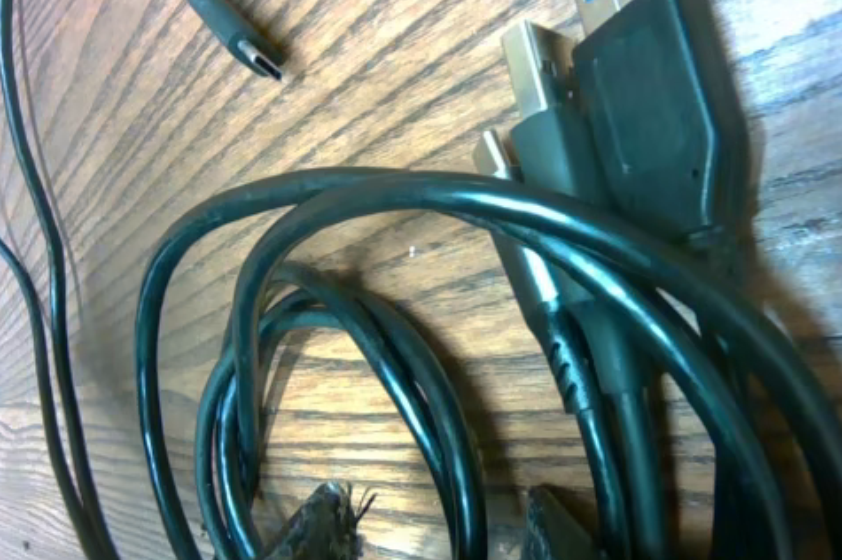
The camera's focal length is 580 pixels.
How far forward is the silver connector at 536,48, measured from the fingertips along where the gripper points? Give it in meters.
0.015m
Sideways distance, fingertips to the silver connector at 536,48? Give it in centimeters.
1.2cm to the right
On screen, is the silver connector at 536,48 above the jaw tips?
yes
